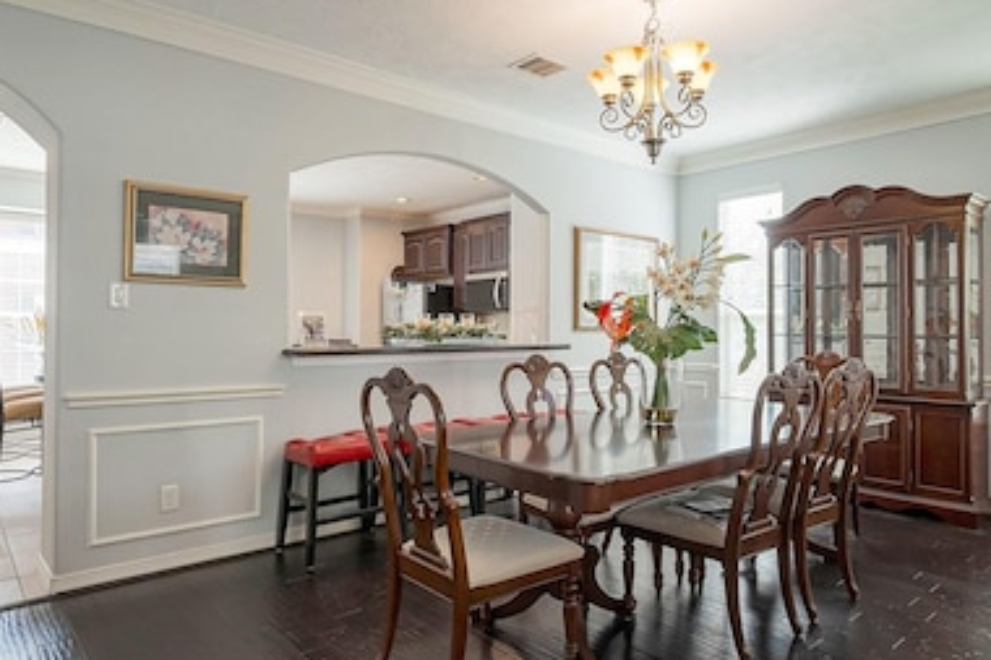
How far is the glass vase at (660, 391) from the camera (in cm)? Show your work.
Opposite edges: (673, 361), (656, 431)
Real size ≈ 32.5 cm
Size in the image = √((673 − 656)² + (431 − 361)²) = 72 px
Focal length ≈ 720 px
Depth = focal length × real size / size in the image = 720 × 32.5 / 72 = 325.0 cm
